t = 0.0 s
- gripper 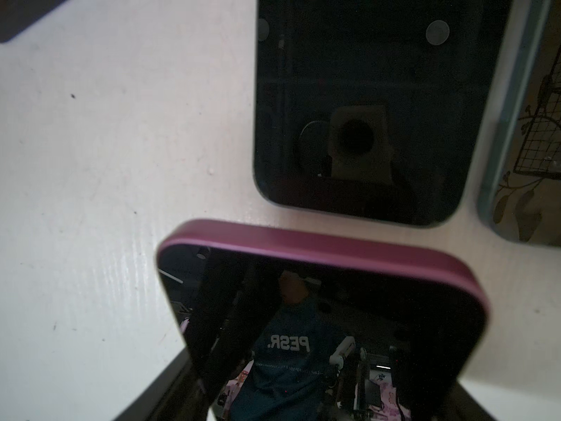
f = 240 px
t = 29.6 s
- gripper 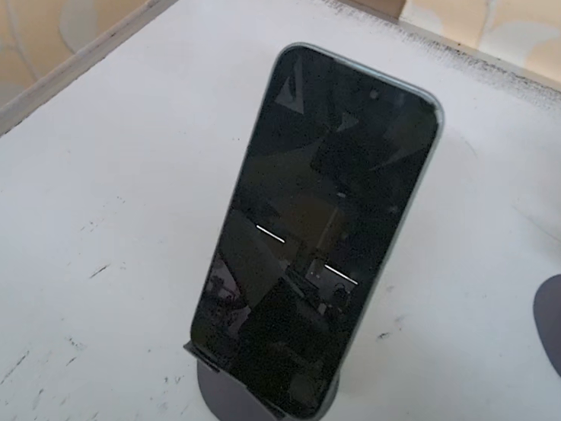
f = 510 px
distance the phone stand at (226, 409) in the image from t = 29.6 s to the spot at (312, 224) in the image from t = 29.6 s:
5.1 inches
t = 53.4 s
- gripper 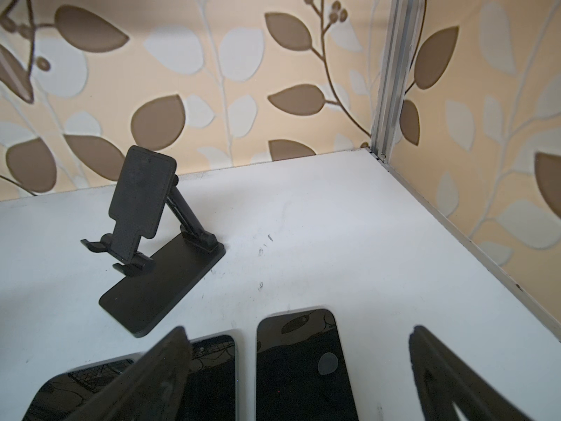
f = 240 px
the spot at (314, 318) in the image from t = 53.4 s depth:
8.4 inches
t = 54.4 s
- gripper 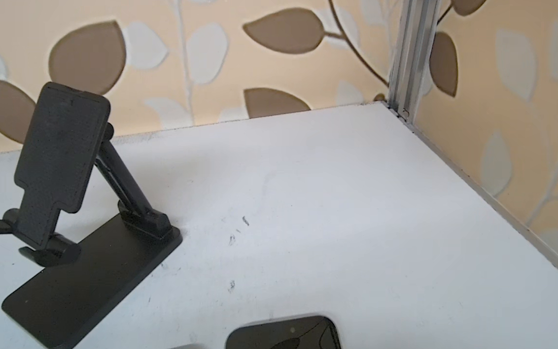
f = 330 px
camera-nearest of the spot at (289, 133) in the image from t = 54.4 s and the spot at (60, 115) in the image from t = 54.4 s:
the spot at (60, 115) in the image from t = 54.4 s
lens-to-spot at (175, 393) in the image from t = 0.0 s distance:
2.5 inches
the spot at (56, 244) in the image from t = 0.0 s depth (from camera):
5.3 inches
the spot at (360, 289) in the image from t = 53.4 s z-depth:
9.5 inches
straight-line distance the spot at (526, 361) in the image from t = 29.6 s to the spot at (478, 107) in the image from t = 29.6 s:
7.9 inches
